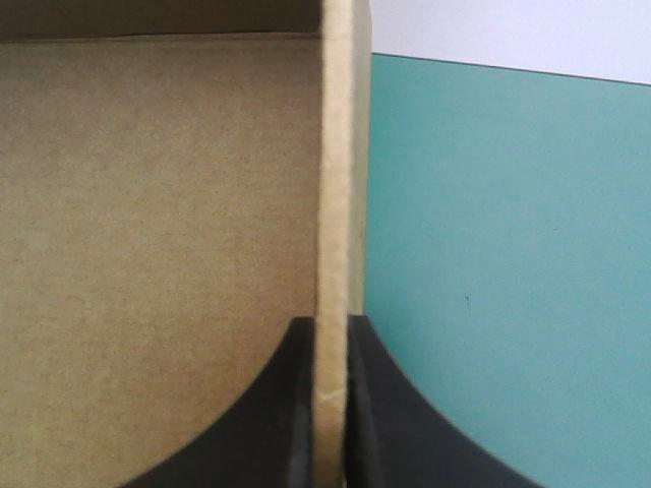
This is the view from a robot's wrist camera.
how far the point at (563, 349) from the bare cover at pixel (509, 255)
A rough figure will do.
=> 7 centimetres
Between the point at (522, 469) and the point at (186, 129), how far is it? A rough figure will do.
=> 30 centimetres
Given the point at (522, 469) and the bare cover at pixel (509, 255), return the one closer to the camera.
=> the point at (522, 469)
the depth at the point at (113, 341)? A rough figure will do.
=> 19 centimetres
Depth-wise, which is further back, the point at (563, 349) or the point at (442, 52)?
=> the point at (442, 52)
From this vantage point, how far off is the point at (186, 129)? A rough figure will do.
=> 19 centimetres
The point at (91, 437) and the point at (528, 442): which is further from the camera?
=> the point at (528, 442)
